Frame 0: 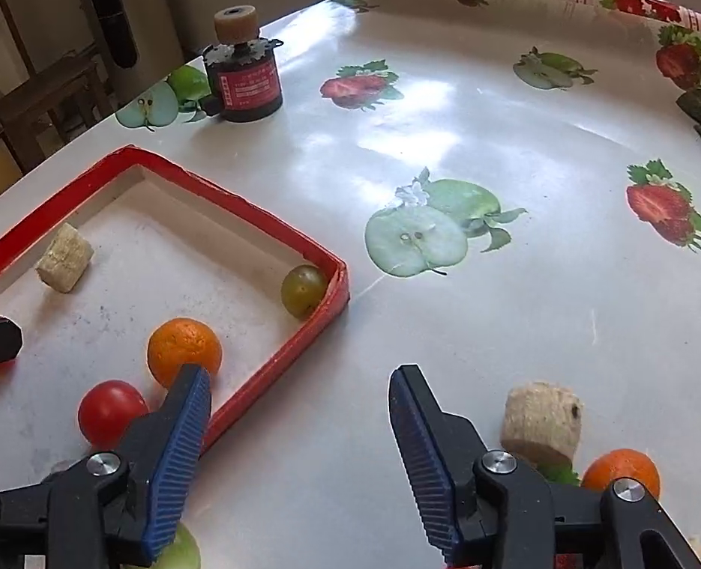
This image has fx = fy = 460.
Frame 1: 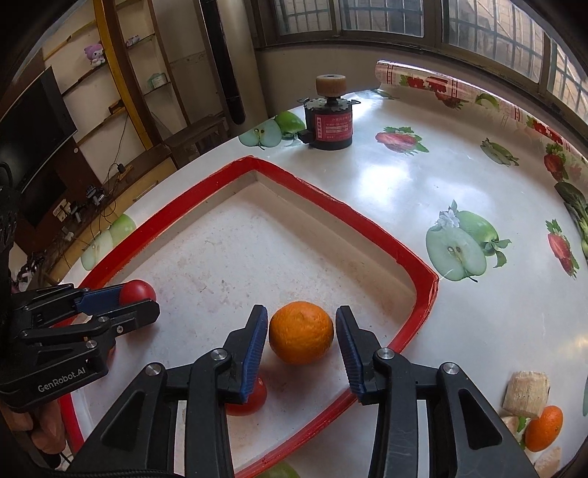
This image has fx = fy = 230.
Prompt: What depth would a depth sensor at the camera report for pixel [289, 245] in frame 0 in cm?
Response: 24.1

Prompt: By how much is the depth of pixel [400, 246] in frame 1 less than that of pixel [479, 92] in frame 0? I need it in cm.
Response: 23.4

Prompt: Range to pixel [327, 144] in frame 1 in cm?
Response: 24.8

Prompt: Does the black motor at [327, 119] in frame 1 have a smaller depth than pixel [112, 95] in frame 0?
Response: yep

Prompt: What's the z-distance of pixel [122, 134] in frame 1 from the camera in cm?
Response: 120.4

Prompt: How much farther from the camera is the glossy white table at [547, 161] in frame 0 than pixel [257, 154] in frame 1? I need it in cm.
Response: 4.5

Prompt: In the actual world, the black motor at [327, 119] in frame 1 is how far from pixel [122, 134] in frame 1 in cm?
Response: 194.1

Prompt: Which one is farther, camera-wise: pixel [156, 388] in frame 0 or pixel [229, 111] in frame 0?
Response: pixel [229, 111] in frame 0

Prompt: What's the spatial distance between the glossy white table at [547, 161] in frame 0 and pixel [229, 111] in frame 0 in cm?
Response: 25.1

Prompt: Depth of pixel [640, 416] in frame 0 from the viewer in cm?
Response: 18.8

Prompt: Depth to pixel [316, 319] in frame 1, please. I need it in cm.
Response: 10.7

